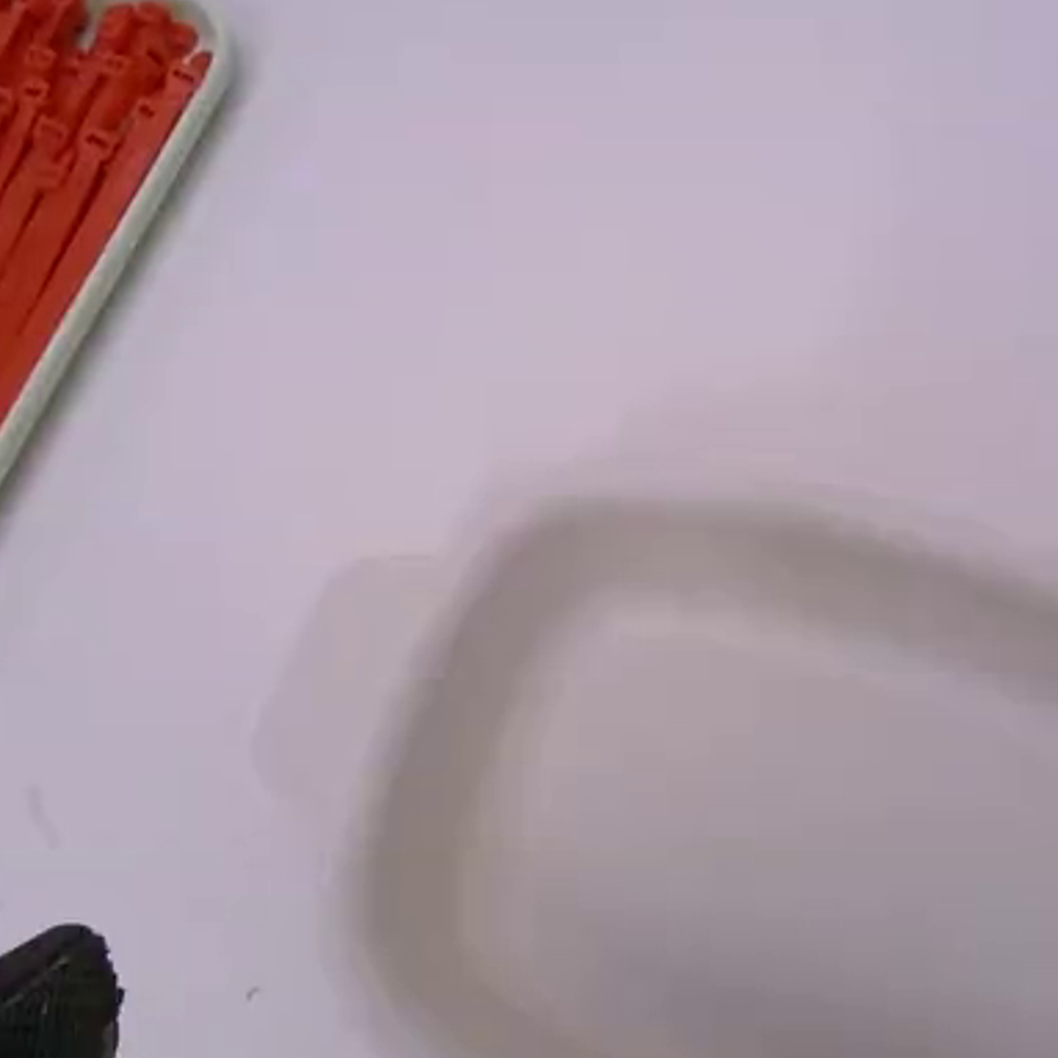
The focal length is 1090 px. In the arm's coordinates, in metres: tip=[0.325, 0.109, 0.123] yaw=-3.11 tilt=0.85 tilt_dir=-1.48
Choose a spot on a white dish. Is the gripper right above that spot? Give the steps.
White dish: at (813, 819)
Where the gripper would land: (683, 1018)
Offset right in the image ≈ 0.031 m
Offset up in the image ≈ 0.043 m
Image right, in the arm's axes = (cos(yaw), sin(yaw)) = (cos(-3.11), sin(-3.11)) = (-1.000, -0.032)
Image up, in the arm's axes = (-sin(yaw), cos(yaw)) = (0.032, -1.000)
Move = offset right × image right + offset up × image up = 0.031 × (-1.000, -0.032) + 0.043 × (0.032, -1.000) = (-0.030, -0.044) m
Target = tip + move = (0.325, 0.109) + (-0.030, -0.044) = (0.295, 0.065) m
Distance to move = √((-0.030)² + (-0.044)²) = 0.053 m
Lined up (within 0.02 m)? 0.053 ≥ 0.02, so no
